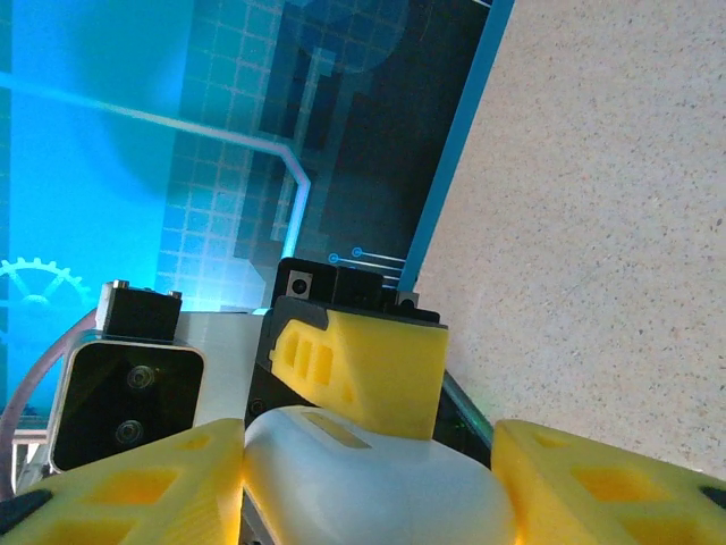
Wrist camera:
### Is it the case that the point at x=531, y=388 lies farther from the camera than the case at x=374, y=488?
Yes

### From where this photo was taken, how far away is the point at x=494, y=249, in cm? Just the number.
58.0

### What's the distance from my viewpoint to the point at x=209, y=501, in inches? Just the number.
2.7

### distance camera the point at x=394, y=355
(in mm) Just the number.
109

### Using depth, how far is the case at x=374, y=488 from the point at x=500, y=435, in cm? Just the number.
2.9

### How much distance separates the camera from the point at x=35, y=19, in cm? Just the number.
52.9

